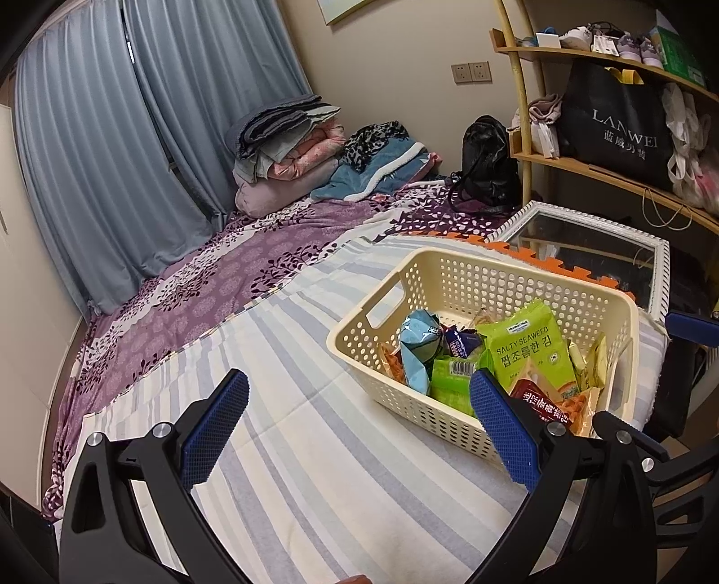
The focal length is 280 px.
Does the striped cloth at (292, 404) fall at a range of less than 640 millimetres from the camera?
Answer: yes
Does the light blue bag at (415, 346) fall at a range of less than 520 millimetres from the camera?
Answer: yes
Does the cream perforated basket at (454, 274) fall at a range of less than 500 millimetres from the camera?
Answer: yes
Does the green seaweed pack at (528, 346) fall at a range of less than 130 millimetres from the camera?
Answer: no
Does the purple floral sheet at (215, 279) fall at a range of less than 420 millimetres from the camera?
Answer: no
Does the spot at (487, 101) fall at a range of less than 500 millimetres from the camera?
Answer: no
